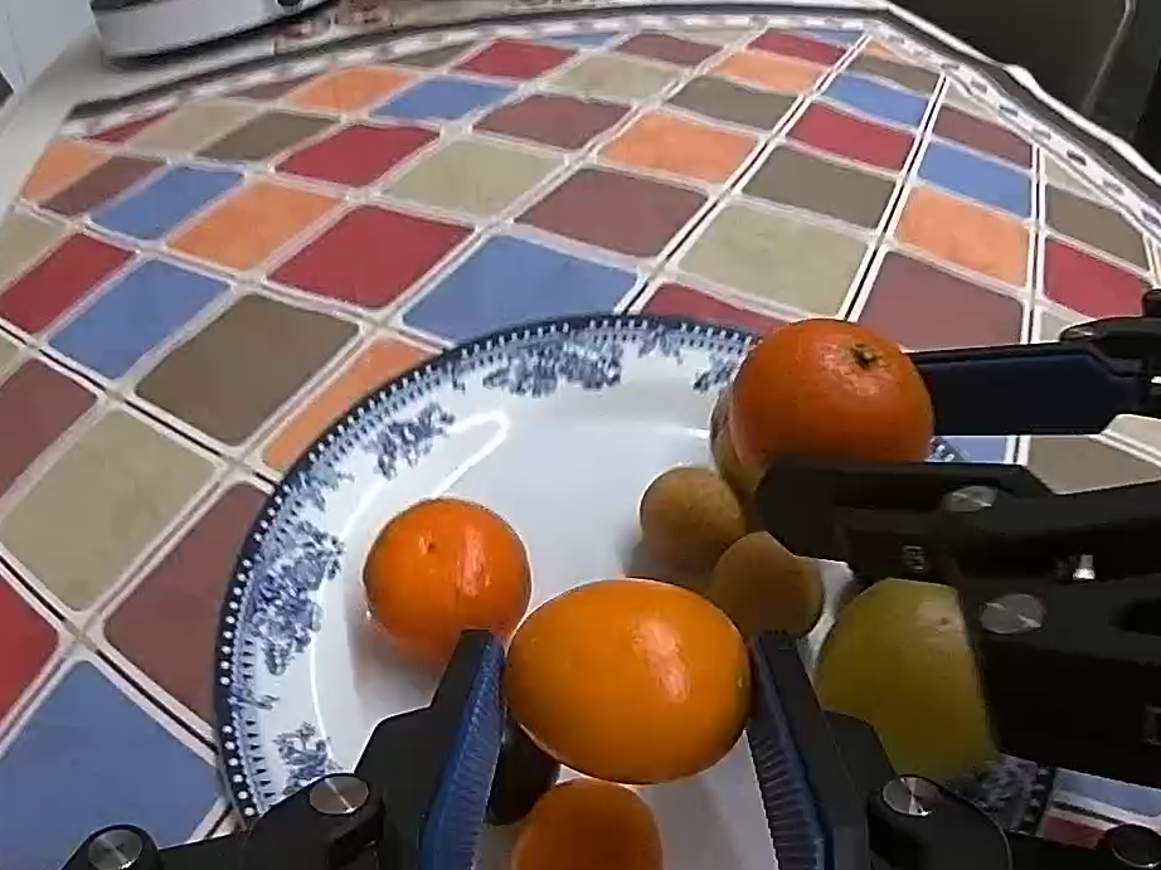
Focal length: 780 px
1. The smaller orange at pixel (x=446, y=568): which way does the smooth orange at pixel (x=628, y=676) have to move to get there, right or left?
left
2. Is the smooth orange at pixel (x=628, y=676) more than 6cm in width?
no
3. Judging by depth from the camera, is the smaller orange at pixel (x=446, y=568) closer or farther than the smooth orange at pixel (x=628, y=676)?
farther
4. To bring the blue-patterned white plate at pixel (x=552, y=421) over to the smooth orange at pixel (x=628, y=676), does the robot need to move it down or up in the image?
down
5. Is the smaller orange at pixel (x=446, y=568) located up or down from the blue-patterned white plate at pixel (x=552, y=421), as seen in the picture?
down
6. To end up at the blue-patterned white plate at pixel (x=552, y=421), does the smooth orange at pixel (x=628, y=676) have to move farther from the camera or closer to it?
farther
